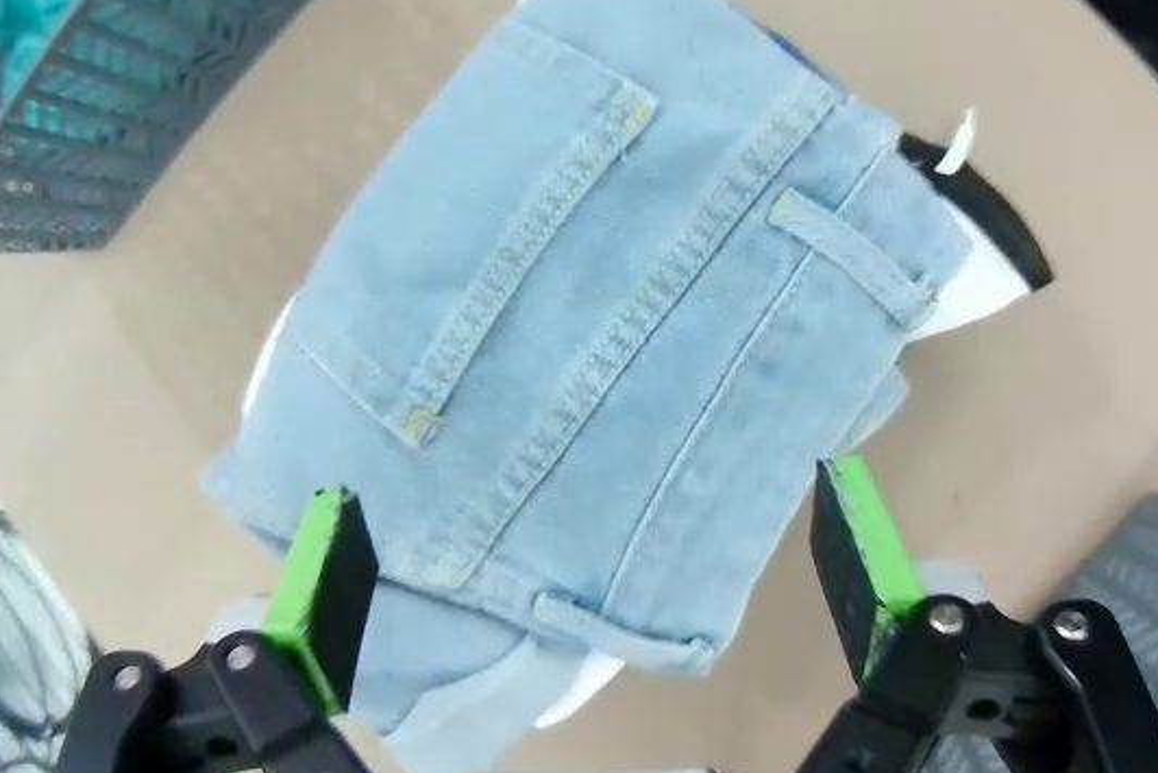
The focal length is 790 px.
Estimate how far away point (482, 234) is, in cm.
23.9
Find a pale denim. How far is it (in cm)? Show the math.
Position in the image: (627, 316)
Endpoints: (361, 191), (773, 550)
Span in pixels = √((773 - 361)² + (550 - 191)²) = 546 px
Actual span ≈ 17.6 cm
Distance = focal length · actual span / span in pixels = 790 · 17.6 / 546 = 25.5 cm
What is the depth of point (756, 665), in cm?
31.3
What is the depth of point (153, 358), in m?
0.350
